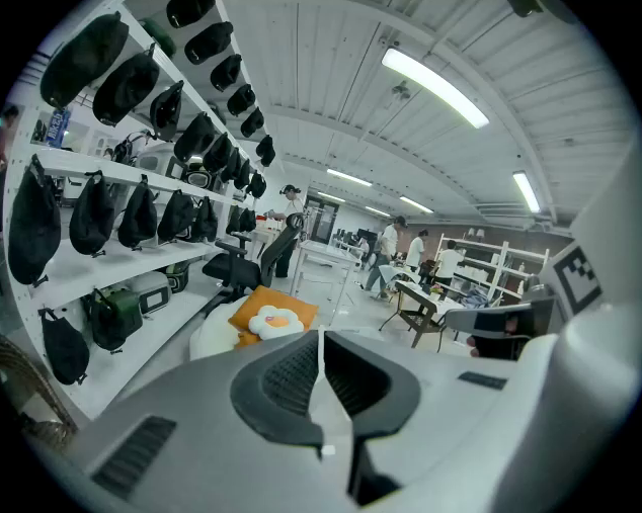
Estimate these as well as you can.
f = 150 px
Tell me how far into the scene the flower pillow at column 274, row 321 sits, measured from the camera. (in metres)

0.860 metres

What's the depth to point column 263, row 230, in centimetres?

226.6 centimetres

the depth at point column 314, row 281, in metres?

2.921 metres

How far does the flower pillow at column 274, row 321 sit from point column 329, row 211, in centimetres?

473.8 centimetres

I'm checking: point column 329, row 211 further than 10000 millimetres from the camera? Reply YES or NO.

NO

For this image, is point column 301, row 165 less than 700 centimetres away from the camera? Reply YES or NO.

YES

